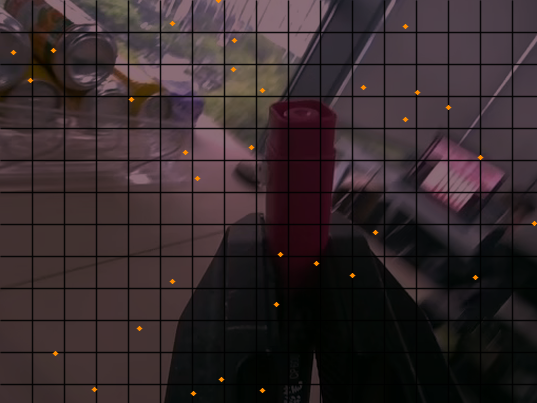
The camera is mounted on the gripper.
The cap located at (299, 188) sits 70 millimeters from the camera.
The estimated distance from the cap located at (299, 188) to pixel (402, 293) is 24 millimeters.
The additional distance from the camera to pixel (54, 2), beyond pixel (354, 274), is 284 millimeters.
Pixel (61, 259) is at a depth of 300 millimeters.
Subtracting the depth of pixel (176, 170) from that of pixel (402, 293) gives -424 millimeters.
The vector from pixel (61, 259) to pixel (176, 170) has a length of 213 millimeters.
